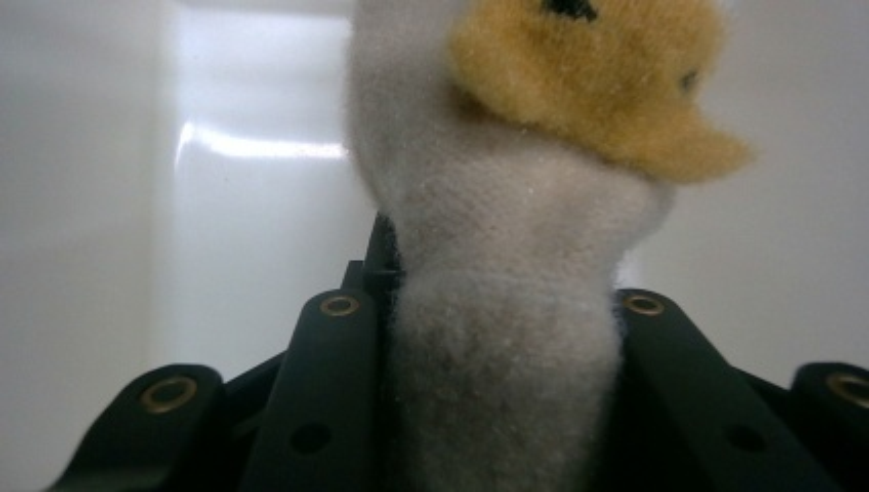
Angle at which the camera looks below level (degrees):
74
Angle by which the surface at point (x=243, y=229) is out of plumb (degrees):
90
